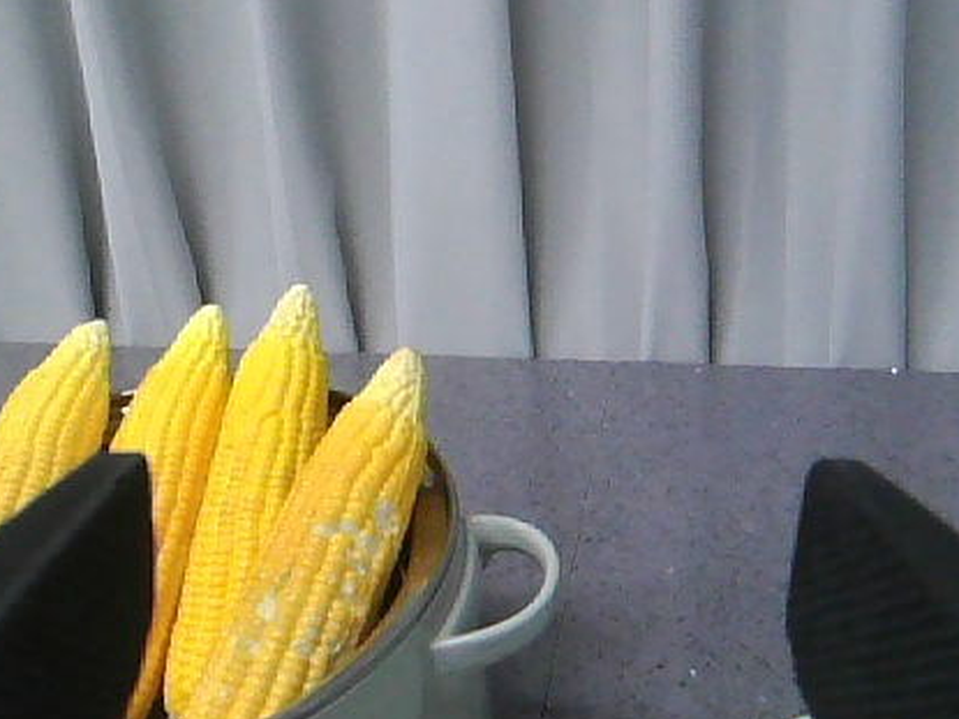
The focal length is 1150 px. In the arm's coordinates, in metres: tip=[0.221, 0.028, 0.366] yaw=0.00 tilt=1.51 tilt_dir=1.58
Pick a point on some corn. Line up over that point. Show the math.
Corn: pixel (266, 475)
Going straight down, the gripper lands: below the image
Gap right in the image ≈ -0.091 m
Gap up in the image ≈ 0.277 m
Image right, in the arm's axes = (cos(yaw), sin(yaw)) = (cos(0.00), sin(0.00)) = (1.000, 0.000)
Image up, in the arm's axes = (-sin(yaw), cos(yaw)) = (0.000, 1.000)
Move = gap right × image right + gap up × image up = -0.091 × (1.000, 0.000) + 0.277 × (0.000, 1.000) = (-0.091, 0.277) m
New position = tip + move = (0.221, 0.028) + (-0.091, 0.277) = (0.130, 0.305) m
Distance to move = √((-0.091)² + 0.277²) = 0.292 m
Lined up before the move (within 0.02 m)? 0.292 ≥ 0.02, so no
